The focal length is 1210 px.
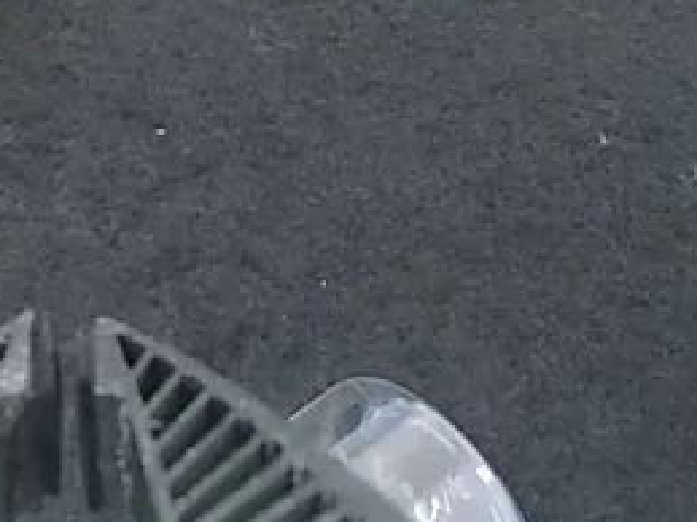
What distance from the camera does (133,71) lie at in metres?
0.26

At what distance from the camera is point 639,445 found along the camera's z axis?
0.23m

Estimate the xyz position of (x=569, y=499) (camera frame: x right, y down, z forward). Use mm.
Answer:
(38, 42, 223)

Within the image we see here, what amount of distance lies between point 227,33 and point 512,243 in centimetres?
7.9

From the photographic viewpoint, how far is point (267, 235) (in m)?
0.24

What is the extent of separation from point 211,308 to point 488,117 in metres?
0.08

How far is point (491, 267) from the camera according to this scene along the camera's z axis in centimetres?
24.9

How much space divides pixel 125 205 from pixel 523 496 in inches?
3.68

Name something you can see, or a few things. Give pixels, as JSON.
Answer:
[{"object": "clear bottle", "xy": [405, 491]}]

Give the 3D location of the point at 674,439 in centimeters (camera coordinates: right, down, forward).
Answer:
(5.9, 3.3, 23.4)

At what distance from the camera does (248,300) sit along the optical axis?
9.21 inches

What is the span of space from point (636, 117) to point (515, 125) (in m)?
0.03

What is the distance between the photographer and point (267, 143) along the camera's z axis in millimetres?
256

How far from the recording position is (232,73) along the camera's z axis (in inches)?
10.45

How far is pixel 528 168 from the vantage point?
0.870ft
